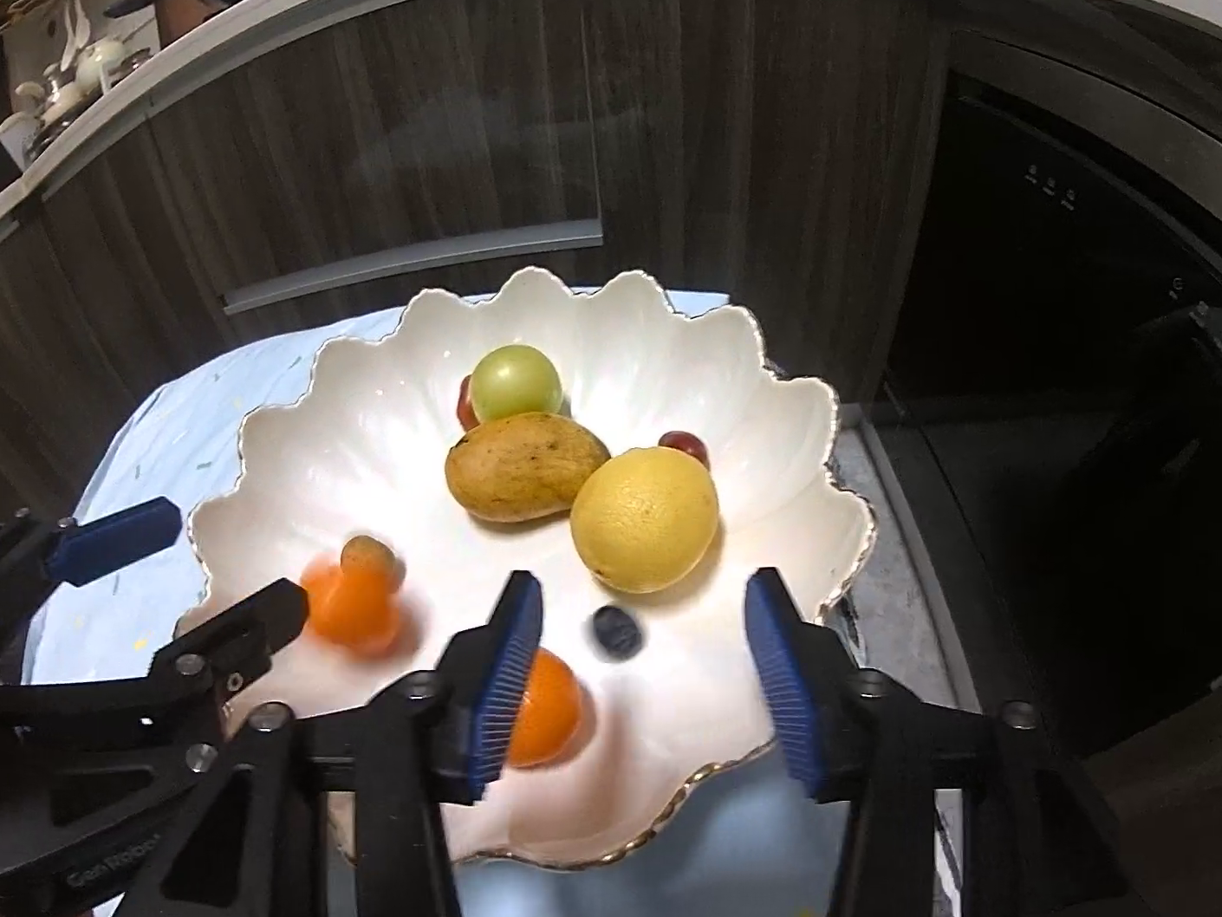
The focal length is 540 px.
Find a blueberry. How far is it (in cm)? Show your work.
Pixel: (618, 632)
Endpoints: (598, 610), (634, 656)
Size in pixels = √((634 − 598)² + (656 − 610)²) = 58 px
Physical size ≈ 2.3 cm
Distance = focal length × physical size / size in pixels = 540 × 2.3 / 58 = 21.4 cm
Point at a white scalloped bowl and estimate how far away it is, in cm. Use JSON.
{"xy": [358, 400], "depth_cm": 26.9}
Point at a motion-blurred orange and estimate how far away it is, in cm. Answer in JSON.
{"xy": [354, 604], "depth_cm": 17.3}
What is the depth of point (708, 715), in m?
0.162
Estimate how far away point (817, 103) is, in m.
0.500
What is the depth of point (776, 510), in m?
0.208
